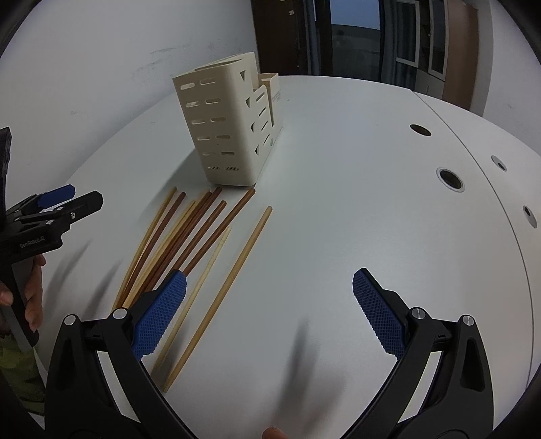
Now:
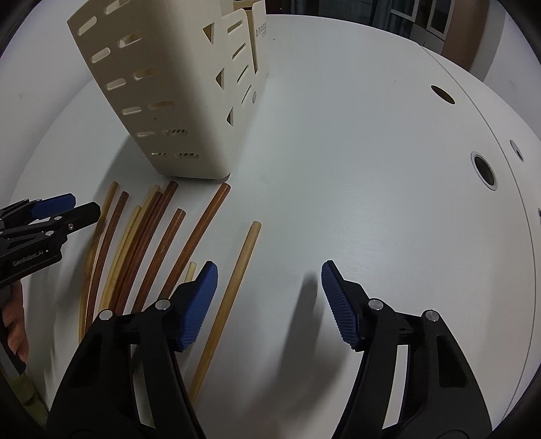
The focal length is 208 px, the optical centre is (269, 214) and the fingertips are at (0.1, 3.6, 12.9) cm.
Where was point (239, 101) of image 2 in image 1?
[262, 142]
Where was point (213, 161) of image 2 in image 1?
[247, 173]
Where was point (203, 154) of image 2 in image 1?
[241, 168]
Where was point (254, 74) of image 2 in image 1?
[271, 127]
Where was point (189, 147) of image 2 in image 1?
[234, 163]
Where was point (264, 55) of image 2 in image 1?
[278, 115]
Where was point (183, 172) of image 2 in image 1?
[226, 181]
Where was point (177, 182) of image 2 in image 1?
[221, 187]
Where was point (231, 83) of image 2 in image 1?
[258, 131]
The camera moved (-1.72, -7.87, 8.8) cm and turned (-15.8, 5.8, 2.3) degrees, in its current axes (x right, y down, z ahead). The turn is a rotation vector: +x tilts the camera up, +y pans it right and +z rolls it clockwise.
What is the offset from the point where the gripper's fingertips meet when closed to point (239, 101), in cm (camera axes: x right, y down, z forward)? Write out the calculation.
In image 1: (262, 142)
Lens distortion: too large to triangulate
Depth by eye ≈ 14.6 cm
Right of the camera ≈ -2.4 cm
Down from the camera ≈ -9.0 cm
From the fingertips = (right, down, depth) − fingertips = (-2.4, -9.0, 14.6) − (0.1, 3.6, 12.9) = (-2.5, -12.6, 1.7) cm
Between the fingers? no
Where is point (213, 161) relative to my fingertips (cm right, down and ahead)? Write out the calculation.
In image 1: (247, 173)
Lens distortion: small
With the camera's turn undone = (247, 173) rotated by (15.8, -5.8, -2.3) degrees = (219, 108)
Parallax in y = 108 − 161 = -53 px
Pixels from centre = 108 − 214 = -106 px
Depth = (focal length × move down − pixels from centre × move ahead) ÷ parallax = (208 × (-7.87) − (-106) × 8.8) ÷ (-53) = (-1636.96 − (-932.8)) ÷ (-53) = -704.16 ÷ (-53) = 13.3 cm
Right of the camera ≈ -3.8 cm
Down from the camera ≈ -3.5 cm
From the fingertips = (right, down, depth) − fingertips = (-3.8, -3.5, 13.3) − (0.1, 3.6, 12.9) = (-3.9, -7.1, 0.4) cm
Between the fingers? no
